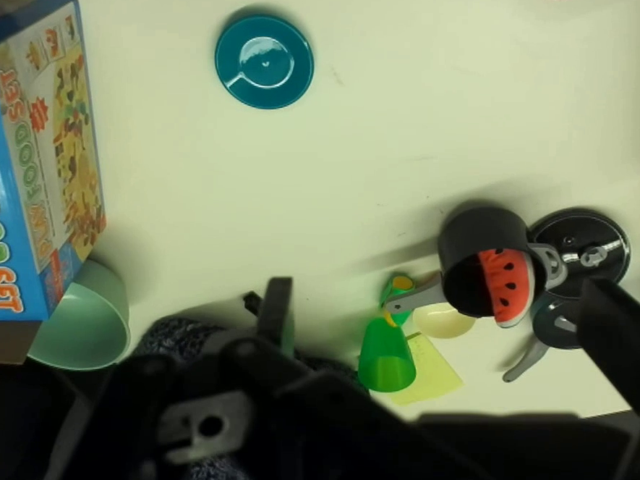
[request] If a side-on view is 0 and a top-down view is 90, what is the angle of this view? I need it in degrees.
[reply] 52
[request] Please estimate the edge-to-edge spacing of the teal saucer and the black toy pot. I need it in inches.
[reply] 8.6
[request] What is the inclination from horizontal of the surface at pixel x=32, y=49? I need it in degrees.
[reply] 90
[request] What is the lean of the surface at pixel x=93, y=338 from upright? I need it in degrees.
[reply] 42
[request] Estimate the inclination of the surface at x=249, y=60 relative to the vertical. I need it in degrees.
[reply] 86
